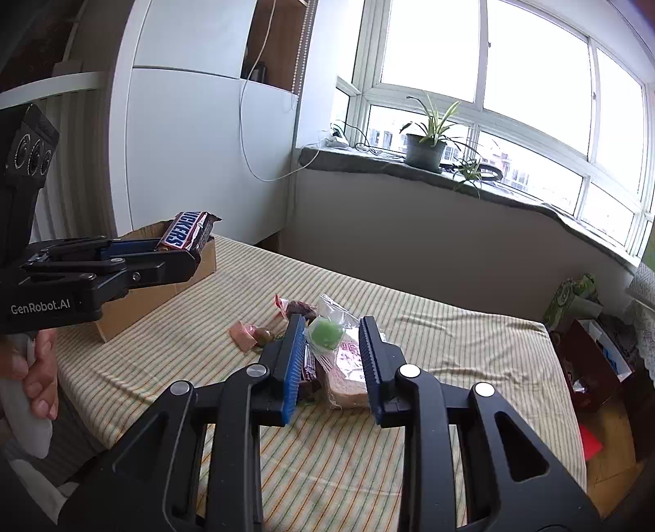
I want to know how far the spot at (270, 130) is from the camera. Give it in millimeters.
682 mm
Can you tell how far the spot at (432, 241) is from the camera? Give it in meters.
0.762 m
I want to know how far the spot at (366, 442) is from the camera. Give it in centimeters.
19.9 cm
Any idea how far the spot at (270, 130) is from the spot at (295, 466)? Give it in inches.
31.3 in
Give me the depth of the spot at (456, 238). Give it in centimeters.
72.7 cm
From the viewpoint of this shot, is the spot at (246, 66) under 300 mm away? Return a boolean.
False
